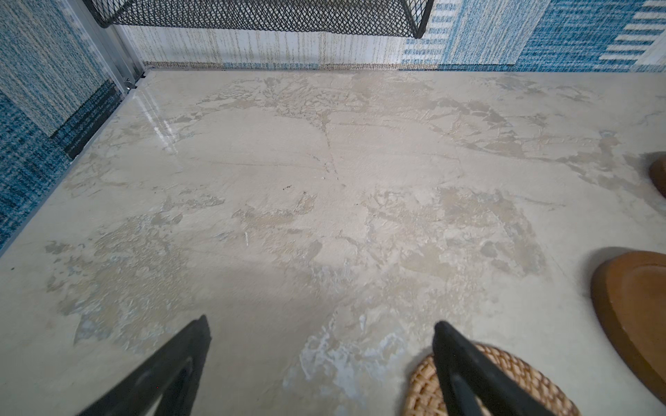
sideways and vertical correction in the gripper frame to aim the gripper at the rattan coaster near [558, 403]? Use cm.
13.4 centimetres to the right / 6.5 centimetres down
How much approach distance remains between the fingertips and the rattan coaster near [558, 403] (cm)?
~0.6 centimetres
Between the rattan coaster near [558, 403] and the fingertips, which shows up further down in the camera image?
the rattan coaster near [558, 403]
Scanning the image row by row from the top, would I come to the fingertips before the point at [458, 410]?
yes
